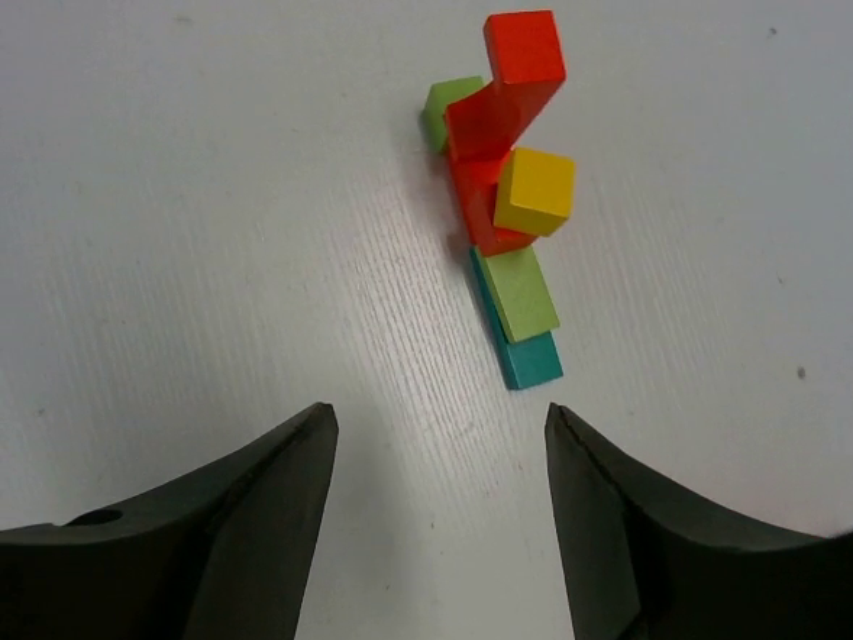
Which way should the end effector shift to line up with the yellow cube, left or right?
Right, I think.
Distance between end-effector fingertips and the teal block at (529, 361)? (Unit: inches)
About 5.3 in straight-line.
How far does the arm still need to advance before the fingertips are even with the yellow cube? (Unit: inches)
4.3 in in the pointing direction.
